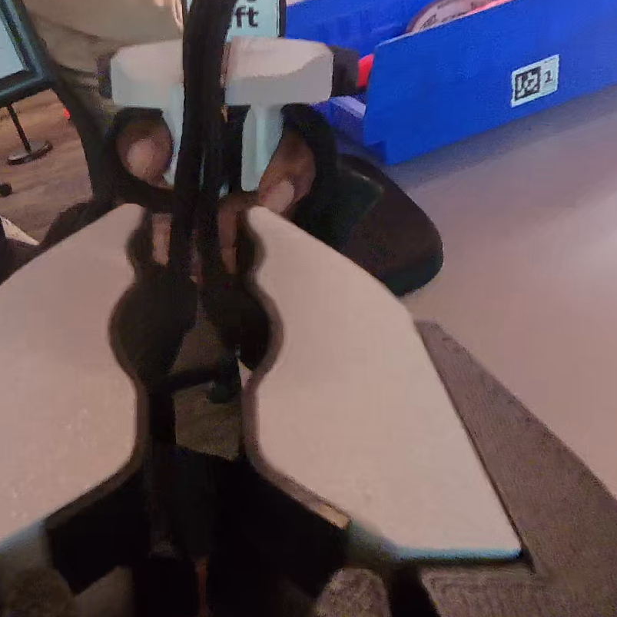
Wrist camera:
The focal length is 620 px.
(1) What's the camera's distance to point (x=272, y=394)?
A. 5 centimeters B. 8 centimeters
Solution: B
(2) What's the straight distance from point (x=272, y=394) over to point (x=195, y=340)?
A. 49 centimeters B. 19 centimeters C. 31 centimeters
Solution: C
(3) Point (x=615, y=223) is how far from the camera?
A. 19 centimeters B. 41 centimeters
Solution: B
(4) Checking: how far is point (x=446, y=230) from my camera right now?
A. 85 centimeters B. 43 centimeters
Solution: B
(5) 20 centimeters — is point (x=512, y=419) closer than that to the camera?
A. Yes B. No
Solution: A
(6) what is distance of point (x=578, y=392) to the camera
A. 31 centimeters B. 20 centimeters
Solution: A
